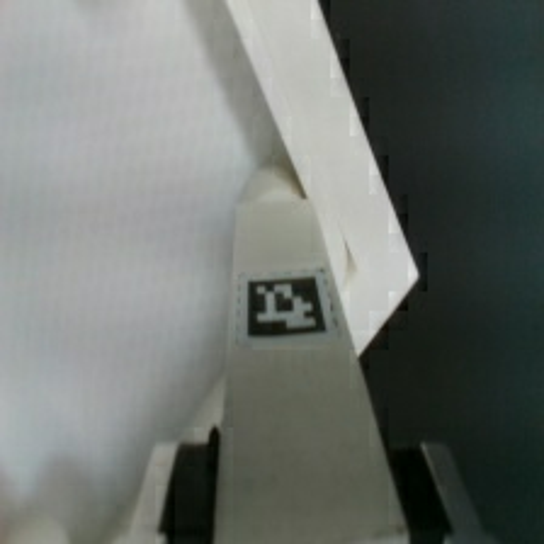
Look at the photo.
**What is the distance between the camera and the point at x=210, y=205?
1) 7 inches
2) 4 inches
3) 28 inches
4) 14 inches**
1) 7 inches

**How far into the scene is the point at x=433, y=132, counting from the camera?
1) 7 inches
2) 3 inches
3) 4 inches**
1) 7 inches

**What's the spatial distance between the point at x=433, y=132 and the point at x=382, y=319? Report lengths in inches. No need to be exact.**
2 inches

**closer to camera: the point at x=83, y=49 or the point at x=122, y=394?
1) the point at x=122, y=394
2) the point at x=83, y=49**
2) the point at x=83, y=49

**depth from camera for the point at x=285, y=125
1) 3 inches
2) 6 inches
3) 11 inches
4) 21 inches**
2) 6 inches

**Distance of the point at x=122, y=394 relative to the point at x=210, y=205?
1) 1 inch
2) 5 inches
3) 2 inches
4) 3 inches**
4) 3 inches

